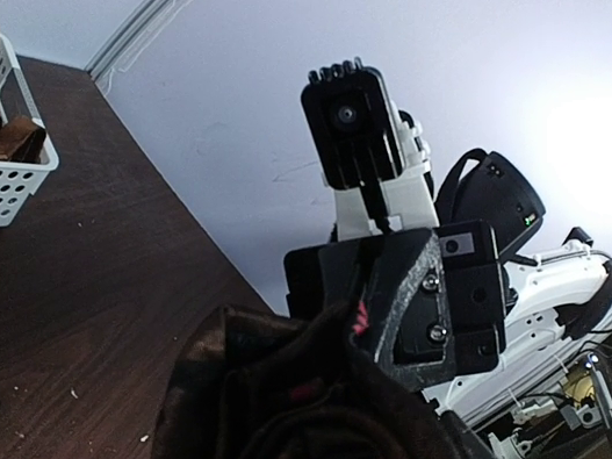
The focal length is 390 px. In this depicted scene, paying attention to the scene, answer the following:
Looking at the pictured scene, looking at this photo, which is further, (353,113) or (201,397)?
(353,113)

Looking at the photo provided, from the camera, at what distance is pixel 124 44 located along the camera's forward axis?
66.2cm

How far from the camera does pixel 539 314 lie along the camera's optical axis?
41.3 centimetres

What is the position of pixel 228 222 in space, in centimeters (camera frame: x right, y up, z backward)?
(-14.0, 1.3, -69.7)

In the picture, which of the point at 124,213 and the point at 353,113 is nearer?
the point at 353,113

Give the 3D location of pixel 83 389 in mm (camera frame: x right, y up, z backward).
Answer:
(-178, -126, -259)

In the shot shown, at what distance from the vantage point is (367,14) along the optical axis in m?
0.599

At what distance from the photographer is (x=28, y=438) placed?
19.2 cm

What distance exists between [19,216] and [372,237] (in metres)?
0.338

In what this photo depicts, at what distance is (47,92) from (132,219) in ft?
0.804

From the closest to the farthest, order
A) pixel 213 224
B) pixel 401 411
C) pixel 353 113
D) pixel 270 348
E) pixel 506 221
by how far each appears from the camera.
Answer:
pixel 401 411, pixel 270 348, pixel 353 113, pixel 506 221, pixel 213 224

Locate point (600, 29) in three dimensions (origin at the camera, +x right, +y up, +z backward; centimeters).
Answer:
(54.9, 37.9, -52.2)

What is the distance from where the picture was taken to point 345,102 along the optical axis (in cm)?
15.4

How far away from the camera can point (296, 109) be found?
64.6cm

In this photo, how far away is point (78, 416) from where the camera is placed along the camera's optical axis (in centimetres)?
23.8

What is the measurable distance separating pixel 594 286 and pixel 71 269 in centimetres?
55.2

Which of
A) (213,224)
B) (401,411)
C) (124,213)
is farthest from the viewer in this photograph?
(213,224)

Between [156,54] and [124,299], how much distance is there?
1.699 ft

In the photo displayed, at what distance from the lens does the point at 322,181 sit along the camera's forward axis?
65.8cm

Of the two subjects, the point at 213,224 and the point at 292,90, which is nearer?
the point at 292,90

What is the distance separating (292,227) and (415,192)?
19.87 inches

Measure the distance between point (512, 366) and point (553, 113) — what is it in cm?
49.8

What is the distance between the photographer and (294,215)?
2.213ft
